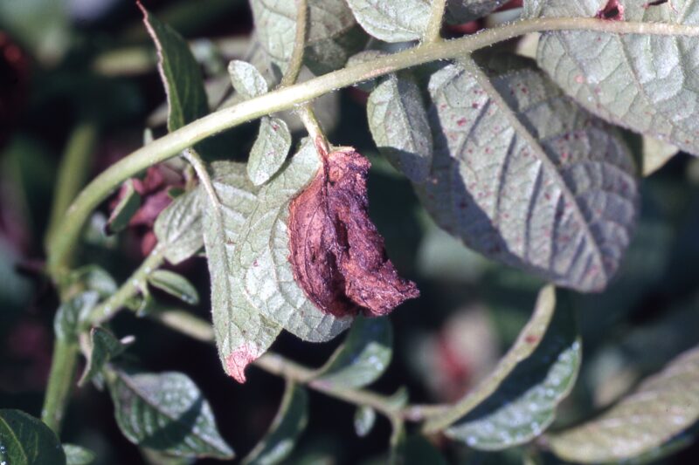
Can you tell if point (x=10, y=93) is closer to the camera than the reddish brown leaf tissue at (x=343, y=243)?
No.

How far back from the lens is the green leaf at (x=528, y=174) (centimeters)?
26.8 centimeters.

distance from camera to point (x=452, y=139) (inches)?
10.3 inches.

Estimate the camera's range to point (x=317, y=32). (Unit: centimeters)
25.1 centimeters.

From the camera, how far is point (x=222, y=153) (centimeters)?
27.2 centimeters.

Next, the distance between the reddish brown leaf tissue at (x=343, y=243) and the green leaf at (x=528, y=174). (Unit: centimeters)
5.6 centimeters.

